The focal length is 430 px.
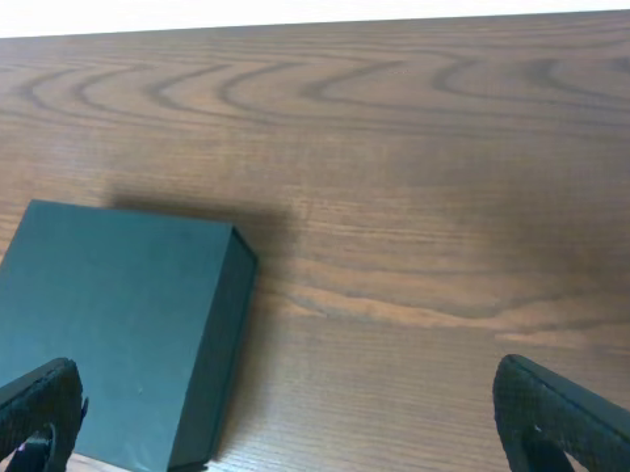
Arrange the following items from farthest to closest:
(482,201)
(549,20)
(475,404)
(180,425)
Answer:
1. (549,20)
2. (482,201)
3. (475,404)
4. (180,425)

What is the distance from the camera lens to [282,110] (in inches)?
18.45

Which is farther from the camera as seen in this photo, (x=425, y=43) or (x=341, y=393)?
(x=425, y=43)

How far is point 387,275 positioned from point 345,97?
8.00 inches

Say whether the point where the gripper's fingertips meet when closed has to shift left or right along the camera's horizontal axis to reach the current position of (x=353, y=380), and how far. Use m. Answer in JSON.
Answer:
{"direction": "right", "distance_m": 0.039}

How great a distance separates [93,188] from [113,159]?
1.61 inches

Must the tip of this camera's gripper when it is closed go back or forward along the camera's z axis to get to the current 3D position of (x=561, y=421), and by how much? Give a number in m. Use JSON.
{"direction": "back", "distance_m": 0.020}

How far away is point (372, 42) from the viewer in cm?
48.6

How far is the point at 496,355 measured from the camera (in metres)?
0.347

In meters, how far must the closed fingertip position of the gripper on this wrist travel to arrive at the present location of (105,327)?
0.262

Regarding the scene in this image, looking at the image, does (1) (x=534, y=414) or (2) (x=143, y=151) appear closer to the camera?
(1) (x=534, y=414)

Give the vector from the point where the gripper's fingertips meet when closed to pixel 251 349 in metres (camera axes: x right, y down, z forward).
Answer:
(-0.049, 0.066, 0.280)

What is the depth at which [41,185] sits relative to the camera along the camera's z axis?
1.570ft

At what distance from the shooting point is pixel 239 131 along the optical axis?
1.532 feet

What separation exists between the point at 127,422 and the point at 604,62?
20.77 inches

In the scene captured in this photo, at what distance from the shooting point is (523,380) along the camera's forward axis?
86mm

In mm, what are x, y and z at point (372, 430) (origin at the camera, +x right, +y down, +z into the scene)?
(44, 153, 338)

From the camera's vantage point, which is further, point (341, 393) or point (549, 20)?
point (549, 20)

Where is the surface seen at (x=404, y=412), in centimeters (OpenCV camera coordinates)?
(7.0, 13.9, 34.0)

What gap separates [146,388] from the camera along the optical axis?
0.287 meters

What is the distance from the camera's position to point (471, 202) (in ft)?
1.305

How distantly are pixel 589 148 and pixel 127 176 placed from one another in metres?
0.463

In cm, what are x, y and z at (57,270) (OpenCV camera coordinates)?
(-21.2, 2.9, 33.2)

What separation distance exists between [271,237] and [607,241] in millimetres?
287

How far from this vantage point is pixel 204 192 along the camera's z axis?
443mm

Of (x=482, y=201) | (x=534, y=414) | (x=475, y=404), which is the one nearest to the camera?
(x=534, y=414)

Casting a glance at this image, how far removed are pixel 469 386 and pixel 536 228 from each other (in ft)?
0.483
